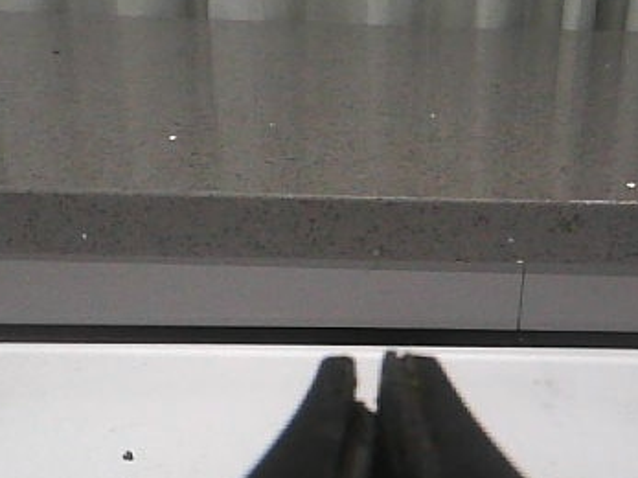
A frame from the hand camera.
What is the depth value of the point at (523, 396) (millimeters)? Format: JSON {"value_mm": 495}
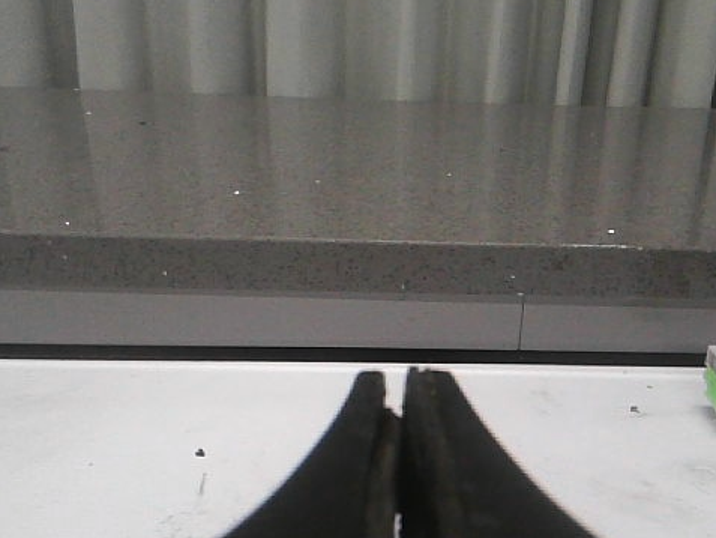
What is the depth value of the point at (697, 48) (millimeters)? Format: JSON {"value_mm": 1055}
